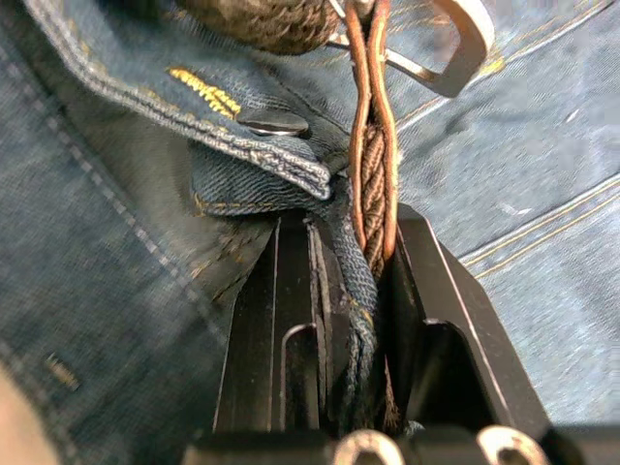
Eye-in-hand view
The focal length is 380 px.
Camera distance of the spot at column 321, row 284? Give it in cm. Roughly 7.2 centimetres
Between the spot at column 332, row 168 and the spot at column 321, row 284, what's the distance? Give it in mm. Roughly 25 millimetres
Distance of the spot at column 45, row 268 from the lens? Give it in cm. Roughly 9.3 centimetres
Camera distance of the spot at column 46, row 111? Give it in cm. Roughly 10.1 centimetres
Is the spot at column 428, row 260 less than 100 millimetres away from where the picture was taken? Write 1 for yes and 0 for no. 1
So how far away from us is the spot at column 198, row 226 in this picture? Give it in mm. Roughly 104 millimetres
